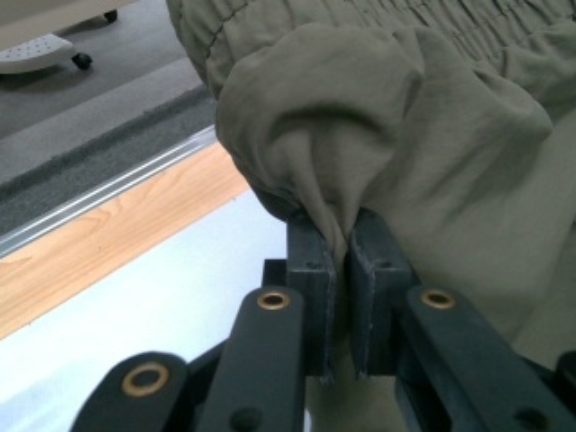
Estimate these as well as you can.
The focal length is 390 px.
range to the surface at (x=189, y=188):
16.5 inches
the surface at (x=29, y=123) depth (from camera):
53.9 inches
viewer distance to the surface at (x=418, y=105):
4.7 inches
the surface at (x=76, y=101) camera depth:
56.2 inches
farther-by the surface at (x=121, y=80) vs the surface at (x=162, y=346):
46.6 inches
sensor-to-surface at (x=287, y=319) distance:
2.6 inches
